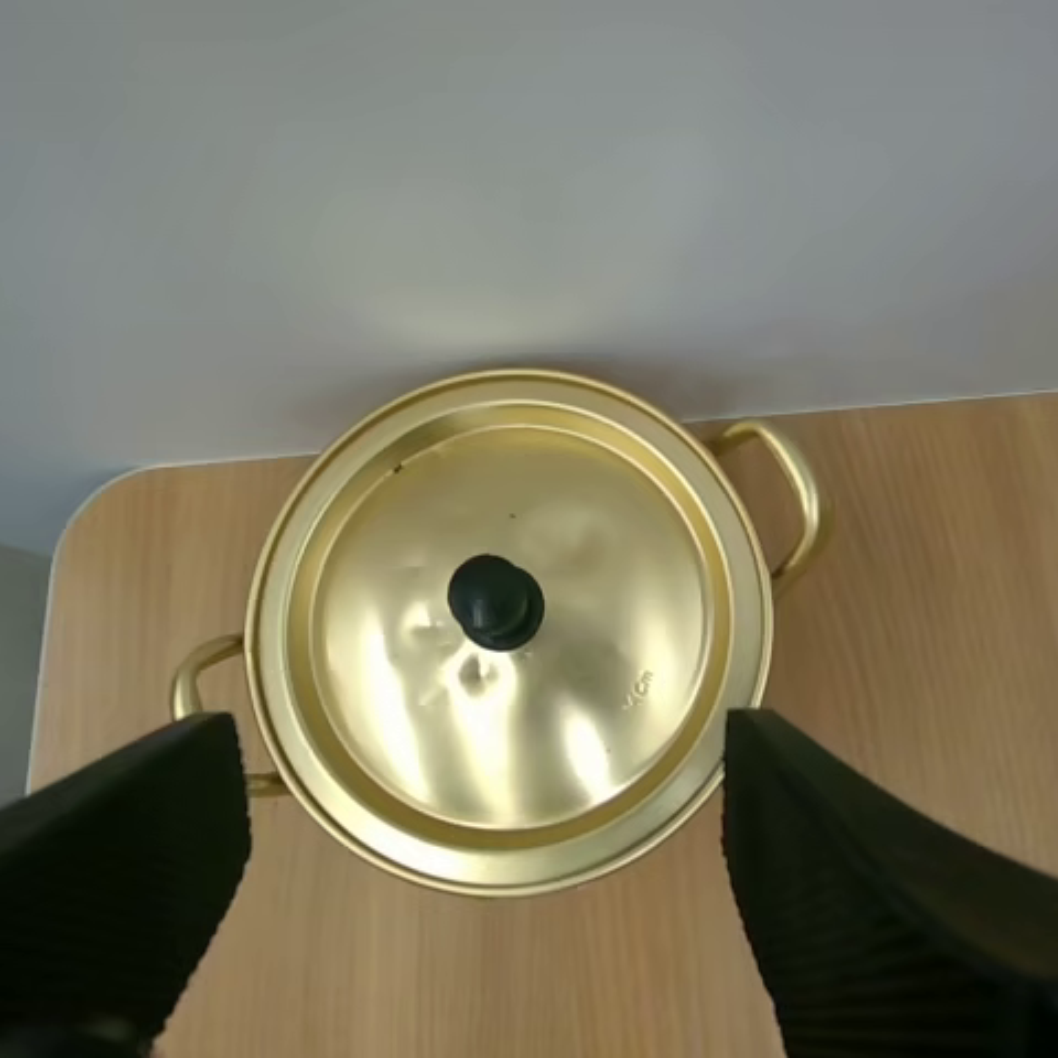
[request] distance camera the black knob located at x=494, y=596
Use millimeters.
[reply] 260mm.
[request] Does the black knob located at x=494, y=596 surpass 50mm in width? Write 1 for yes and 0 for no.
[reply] 0
